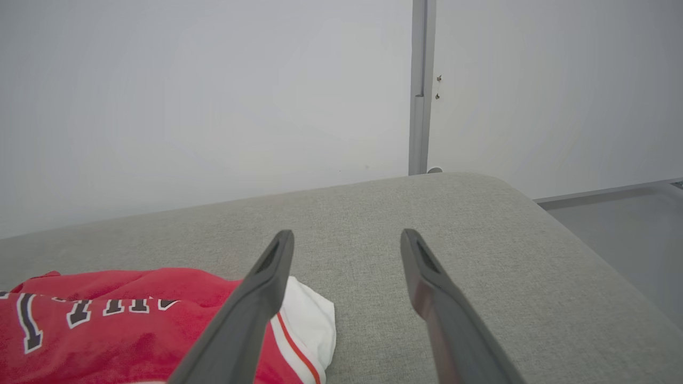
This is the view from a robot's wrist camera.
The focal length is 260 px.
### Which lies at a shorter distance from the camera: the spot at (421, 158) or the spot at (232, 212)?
spot at (232, 212)

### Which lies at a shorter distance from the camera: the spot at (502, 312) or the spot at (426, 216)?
spot at (502, 312)

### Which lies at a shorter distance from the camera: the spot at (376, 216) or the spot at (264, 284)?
spot at (264, 284)

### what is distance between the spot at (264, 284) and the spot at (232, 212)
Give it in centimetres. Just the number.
36.9

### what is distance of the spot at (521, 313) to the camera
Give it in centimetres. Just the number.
22.8

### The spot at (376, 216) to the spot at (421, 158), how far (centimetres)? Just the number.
40.4

